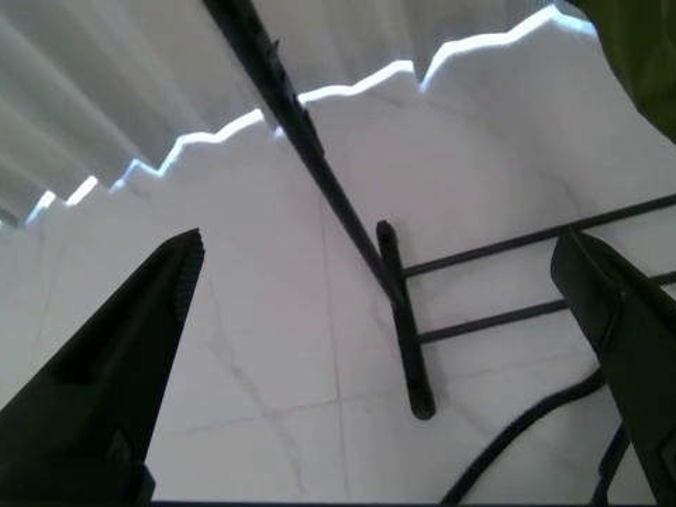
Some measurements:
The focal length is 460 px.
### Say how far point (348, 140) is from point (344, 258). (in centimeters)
34.5 cm.

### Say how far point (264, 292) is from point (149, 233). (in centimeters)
43.0 cm.

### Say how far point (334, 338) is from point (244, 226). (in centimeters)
39.7 cm.

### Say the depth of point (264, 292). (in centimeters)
101.6 cm.

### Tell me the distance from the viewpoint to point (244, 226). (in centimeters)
113.3 cm.

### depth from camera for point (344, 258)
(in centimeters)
99.1 cm.

